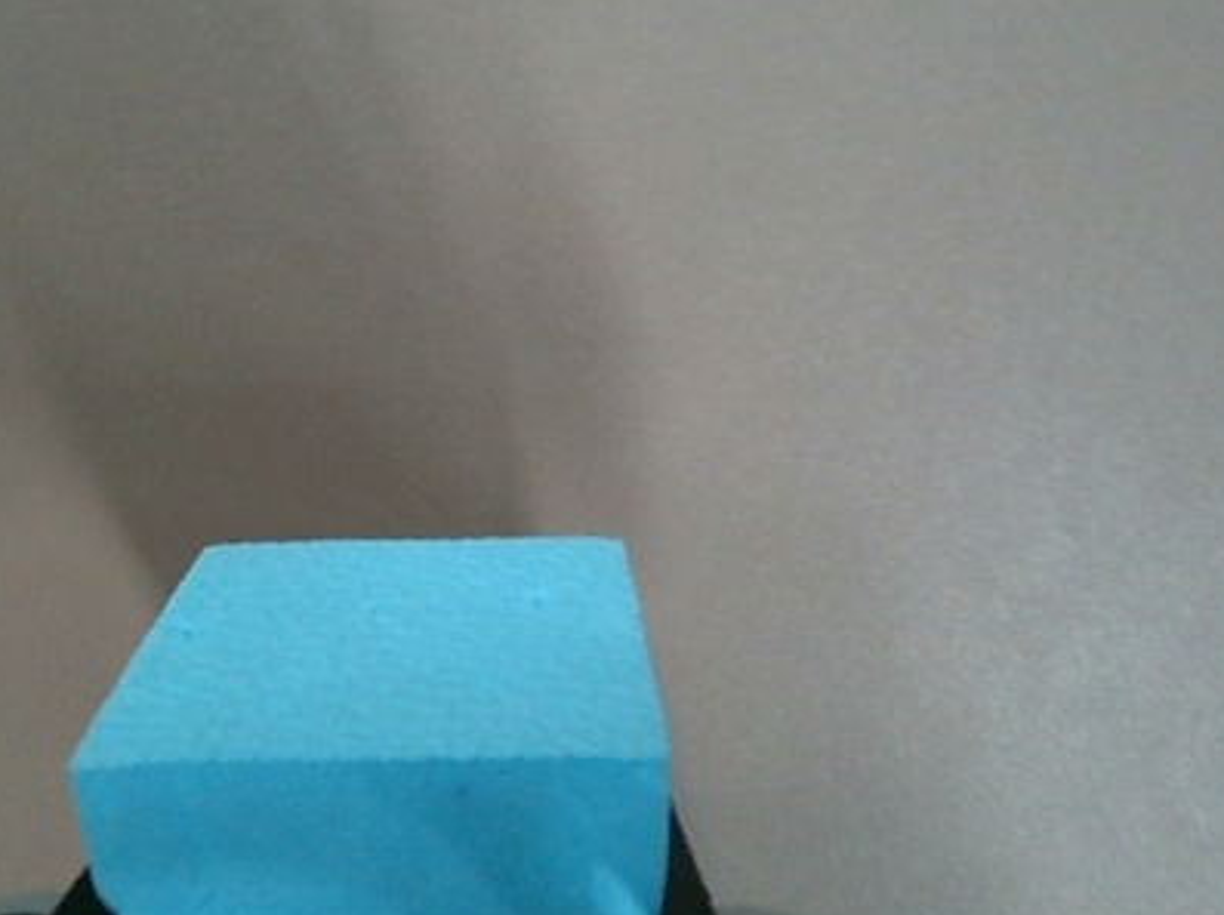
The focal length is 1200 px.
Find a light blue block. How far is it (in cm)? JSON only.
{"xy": [368, 774], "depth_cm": 11.5}
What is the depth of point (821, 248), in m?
0.19
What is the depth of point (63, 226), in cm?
21.0
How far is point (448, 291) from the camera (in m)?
0.20
